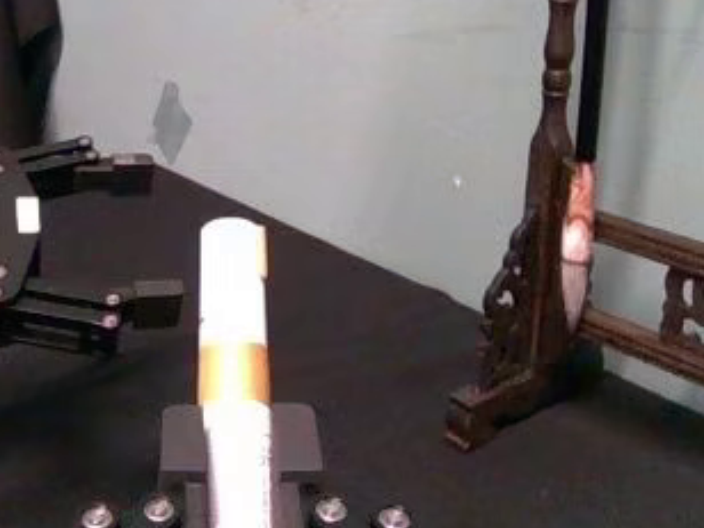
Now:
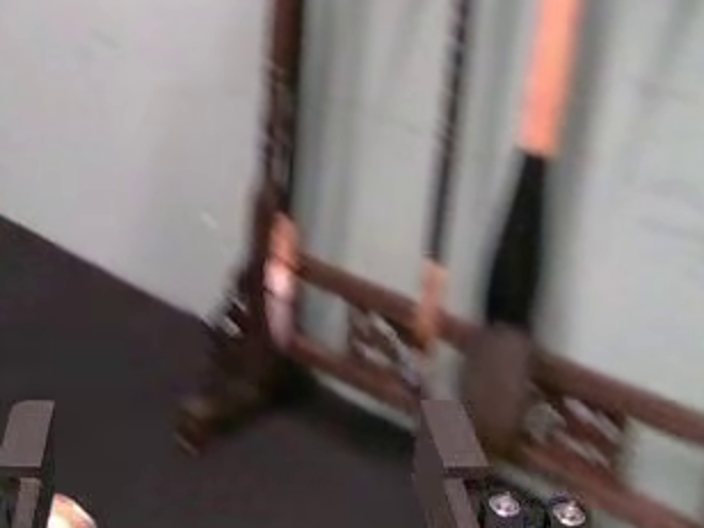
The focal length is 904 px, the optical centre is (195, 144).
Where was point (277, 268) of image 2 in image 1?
[574, 228]
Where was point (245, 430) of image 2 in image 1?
[527, 425]
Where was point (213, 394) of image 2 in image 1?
[487, 380]
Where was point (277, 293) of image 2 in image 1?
[572, 259]
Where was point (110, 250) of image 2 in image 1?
[336, 221]
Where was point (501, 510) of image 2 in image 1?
on the gripper
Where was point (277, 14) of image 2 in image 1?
out of view
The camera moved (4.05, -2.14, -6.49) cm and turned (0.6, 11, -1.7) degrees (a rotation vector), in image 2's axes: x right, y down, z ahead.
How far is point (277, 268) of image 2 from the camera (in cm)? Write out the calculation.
Match in image 1: (574, 228)
Lens distortion: small
Without the rotation = (574, 228) rotated by (-0.6, -11, 1.7) degrees = (381, 241)
Shift in x = 381 - 277 = 104 px
Pixels from centre = 381 - 195 = 186 px
Depth = (focal length · move right - pixels from centre · move ahead) / shift = (904 · 4.05 - 186 · (-6.49)) / 104 = (3661.2 - (-1207.14)) / 104 = 4868.34 / 104 = 46.8 cm
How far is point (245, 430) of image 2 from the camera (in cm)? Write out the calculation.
Match in image 1: (527, 425)
Lens distortion: small
Without the rotation = (527, 425) rotated by (-0.6, -11, 1.7) degrees = (334, 428)
Shift in x = 334 - 245 = 89 px
Pixels from centre = 334 - 195 = 139 px
Depth = (focal length · move right - pixels from centre · move ahead) / shift = (904 · 4.05 - 139 · (-6.49)) / 89 = (3661.2 - (-902.11)) / 89 = 4563.31 / 89 = 51.3 cm
